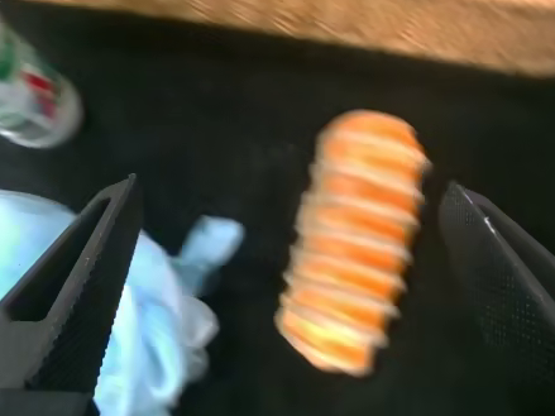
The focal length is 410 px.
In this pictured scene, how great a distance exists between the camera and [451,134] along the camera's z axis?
26.5 cm

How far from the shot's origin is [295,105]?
0.877 feet

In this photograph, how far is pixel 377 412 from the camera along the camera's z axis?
0.790 ft

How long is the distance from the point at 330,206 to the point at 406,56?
0.12 meters

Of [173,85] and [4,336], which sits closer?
[4,336]

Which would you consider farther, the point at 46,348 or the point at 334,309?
the point at 334,309

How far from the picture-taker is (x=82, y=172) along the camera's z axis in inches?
10.25

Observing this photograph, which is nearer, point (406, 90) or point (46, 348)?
point (46, 348)

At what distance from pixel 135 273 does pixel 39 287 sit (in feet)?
0.27

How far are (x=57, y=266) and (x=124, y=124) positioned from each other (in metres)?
0.18

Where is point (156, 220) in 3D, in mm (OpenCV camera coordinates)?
(-77, 8, 258)

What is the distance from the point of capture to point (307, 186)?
260mm

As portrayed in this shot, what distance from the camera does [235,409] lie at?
0.24 m

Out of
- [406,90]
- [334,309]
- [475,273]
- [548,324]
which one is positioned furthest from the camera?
[406,90]

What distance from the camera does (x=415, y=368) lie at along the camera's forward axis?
24.5cm

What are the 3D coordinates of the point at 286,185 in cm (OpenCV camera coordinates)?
(0.5, -1.4, 26.1)

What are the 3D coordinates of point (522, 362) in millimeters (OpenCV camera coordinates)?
(52, 32, 87)

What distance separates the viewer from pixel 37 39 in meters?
0.27

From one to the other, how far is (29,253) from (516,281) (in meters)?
0.17

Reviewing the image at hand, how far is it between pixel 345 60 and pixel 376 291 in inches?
5.90

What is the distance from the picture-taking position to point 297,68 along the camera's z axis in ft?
0.89

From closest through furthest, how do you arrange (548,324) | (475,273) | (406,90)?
(548,324) < (475,273) < (406,90)
